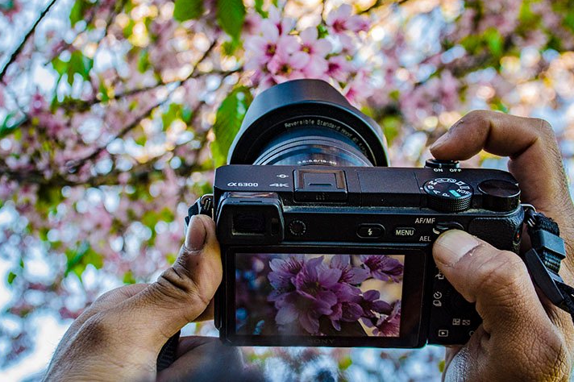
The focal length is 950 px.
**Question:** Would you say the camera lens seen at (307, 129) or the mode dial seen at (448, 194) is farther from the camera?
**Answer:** The camera lens

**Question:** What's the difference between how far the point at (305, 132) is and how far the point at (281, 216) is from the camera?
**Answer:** 0.064 meters

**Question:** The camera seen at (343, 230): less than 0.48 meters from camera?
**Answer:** Yes

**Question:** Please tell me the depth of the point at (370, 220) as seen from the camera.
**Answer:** 0.358 meters

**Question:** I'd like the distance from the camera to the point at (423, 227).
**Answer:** 0.360 meters

